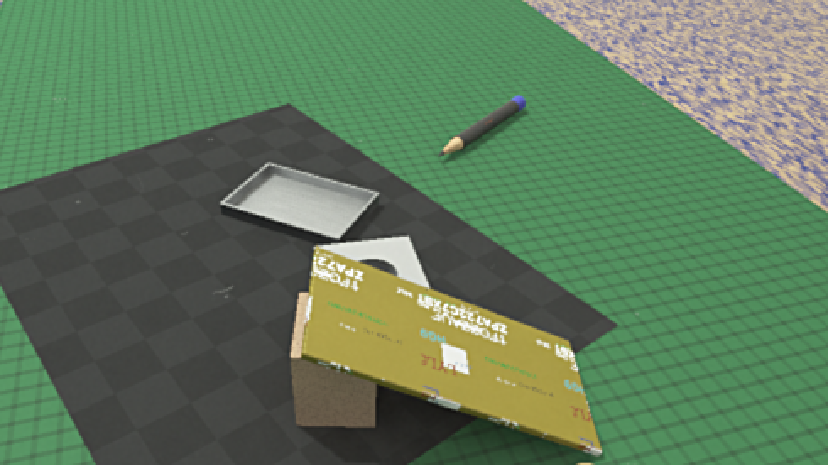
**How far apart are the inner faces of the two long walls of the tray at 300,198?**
2.4 inches

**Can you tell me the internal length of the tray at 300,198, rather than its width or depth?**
3.6 inches

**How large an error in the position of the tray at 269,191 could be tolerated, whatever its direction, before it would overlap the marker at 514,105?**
3.1 inches

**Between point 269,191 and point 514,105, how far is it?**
9.6 inches

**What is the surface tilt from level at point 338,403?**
90 deg

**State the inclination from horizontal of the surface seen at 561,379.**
24 deg

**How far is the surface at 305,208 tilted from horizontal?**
0 deg

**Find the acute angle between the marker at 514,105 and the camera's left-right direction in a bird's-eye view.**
54 deg

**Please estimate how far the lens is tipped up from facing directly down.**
54 deg

